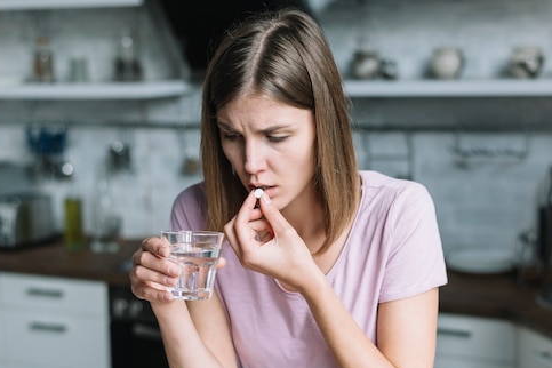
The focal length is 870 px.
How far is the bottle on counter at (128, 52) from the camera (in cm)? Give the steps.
Endpoints: (128, 30), (128, 81)
Actual span ~ 22.3 cm
Span in pixels = 81 - 30 = 51 px
Distance from the camera = focal length * actual span / span in pixels = 870 * 22.3 / 51 = 380.4 cm
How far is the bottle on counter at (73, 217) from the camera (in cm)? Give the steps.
Endpoints: (74, 193), (74, 248)
Actual span ~ 24.7 cm
Span in pixels = 248 - 193 = 55 px
Distance from the camera = focal length * actual span / span in pixels = 870 * 24.7 / 55 = 390.7 cm
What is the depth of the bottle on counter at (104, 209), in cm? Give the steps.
Endpoints: (105, 167), (102, 253)
Actual span ~ 39.0 cm
Span in pixels = sqrt((105 - 102)**2 + (253 - 167)**2) = 86 px
Distance from the camera = focal length * actual span / span in pixels = 870 * 39.0 / 86 = 394.5 cm
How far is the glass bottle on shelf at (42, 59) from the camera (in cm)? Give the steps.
Endpoints: (42, 36), (44, 82)
Actual span ~ 21.0 cm
Span in pixels = sqrt((44 - 42)**2 + (82 - 36)**2) = 46 px
Distance from the camera = focal length * actual span / span in pixels = 870 * 21.0 / 46 = 397.2 cm
